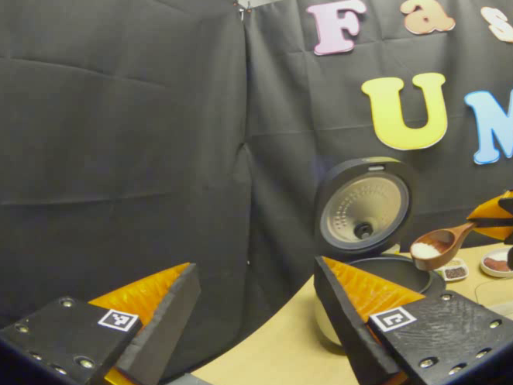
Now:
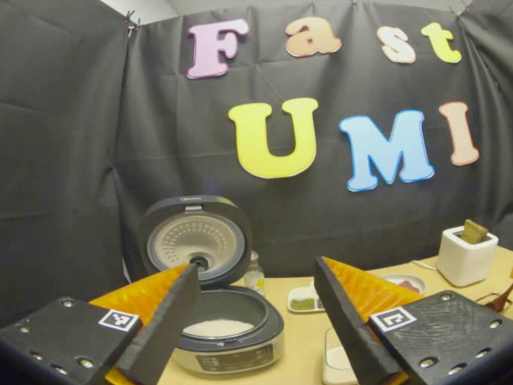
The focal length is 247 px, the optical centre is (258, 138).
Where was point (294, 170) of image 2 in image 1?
[429, 142]
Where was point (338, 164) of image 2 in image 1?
[464, 137]
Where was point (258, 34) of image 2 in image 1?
[375, 13]
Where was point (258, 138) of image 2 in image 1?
[393, 111]
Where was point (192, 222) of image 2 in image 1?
[367, 185]
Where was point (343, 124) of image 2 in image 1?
[468, 98]
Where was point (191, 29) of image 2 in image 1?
[309, 9]
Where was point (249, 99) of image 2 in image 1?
[379, 74]
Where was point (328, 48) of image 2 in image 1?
[445, 26]
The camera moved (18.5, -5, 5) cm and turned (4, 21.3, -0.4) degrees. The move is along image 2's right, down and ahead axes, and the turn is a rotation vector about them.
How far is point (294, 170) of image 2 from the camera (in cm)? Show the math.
Same point in image 1: (429, 142)
Lens distortion: too large to triangulate
Estimated depth ≈ 89.9 cm
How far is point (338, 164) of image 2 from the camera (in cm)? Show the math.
Same point in image 1: (464, 137)
Lens distortion: too large to triangulate
Estimated depth ≈ 89.6 cm
